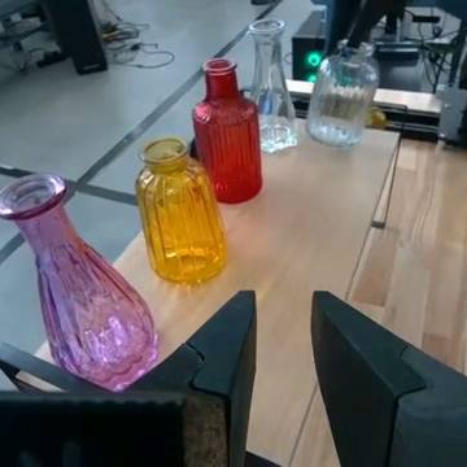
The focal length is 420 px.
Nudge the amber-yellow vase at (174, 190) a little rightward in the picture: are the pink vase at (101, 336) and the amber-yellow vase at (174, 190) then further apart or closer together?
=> further apart
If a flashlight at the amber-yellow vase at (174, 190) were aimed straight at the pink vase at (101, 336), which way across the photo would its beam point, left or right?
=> left
